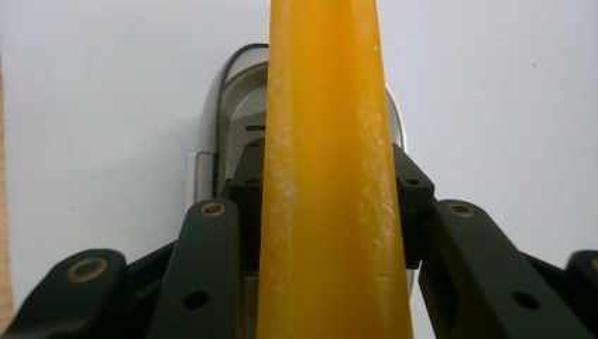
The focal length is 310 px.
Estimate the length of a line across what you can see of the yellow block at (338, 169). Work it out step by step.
Physical span ≈ 3.1 cm
Edge pixels: (265, 169), (392, 169)
Span in pixels = 392 − 265 = 127 px
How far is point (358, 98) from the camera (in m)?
0.08
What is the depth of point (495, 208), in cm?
20.5
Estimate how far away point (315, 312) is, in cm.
6.7
